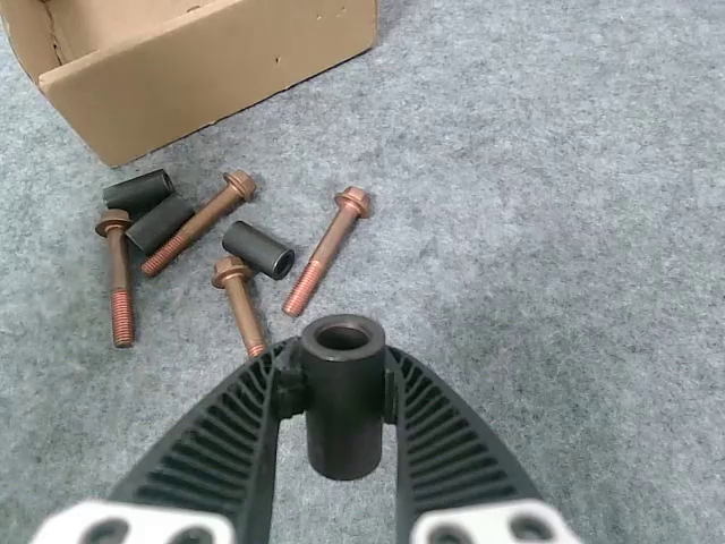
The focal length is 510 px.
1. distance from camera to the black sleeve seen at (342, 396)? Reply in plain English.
4.6 inches or so.
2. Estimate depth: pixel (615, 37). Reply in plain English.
Pixel (615, 37) sits about 13.0 inches away.
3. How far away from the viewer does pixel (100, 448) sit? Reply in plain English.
Its depth is about 9.3 inches.
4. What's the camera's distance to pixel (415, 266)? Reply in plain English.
Looks like 10.5 inches.
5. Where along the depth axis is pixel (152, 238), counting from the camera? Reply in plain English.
It's 10.5 inches away.
